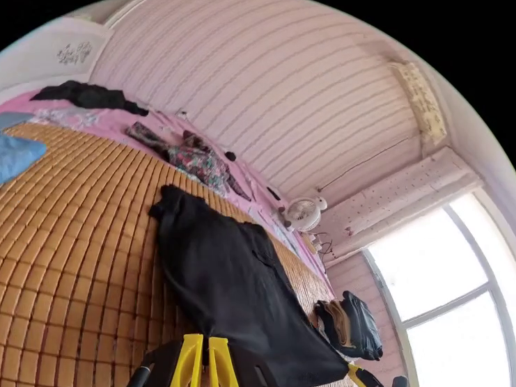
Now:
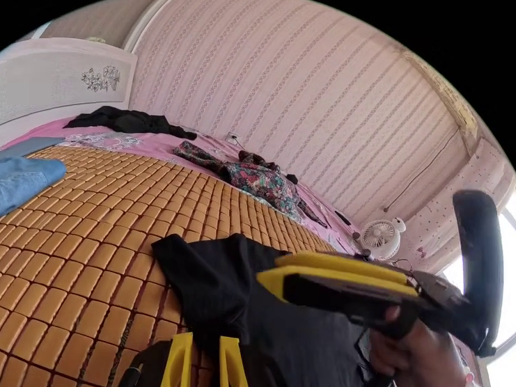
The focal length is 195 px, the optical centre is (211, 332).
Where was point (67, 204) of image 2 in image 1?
[51, 179]
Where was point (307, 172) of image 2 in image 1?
[248, 150]
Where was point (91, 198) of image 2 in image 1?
[67, 175]
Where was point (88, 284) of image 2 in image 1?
[75, 231]
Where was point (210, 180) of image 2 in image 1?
[153, 160]
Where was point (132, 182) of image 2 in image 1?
[95, 161]
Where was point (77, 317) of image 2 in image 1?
[71, 248]
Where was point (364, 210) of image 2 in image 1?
[298, 188]
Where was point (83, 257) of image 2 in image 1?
[70, 216]
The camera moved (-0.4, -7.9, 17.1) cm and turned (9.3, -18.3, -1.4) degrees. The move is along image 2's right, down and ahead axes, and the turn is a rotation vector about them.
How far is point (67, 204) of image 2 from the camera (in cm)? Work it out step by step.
In image 1: (51, 179)
Lens distortion: too large to triangulate
Depth ~ 21.6 cm
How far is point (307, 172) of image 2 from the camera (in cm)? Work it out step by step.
In image 1: (248, 150)
Lens distortion: too large to triangulate
Depth ~ 116.9 cm
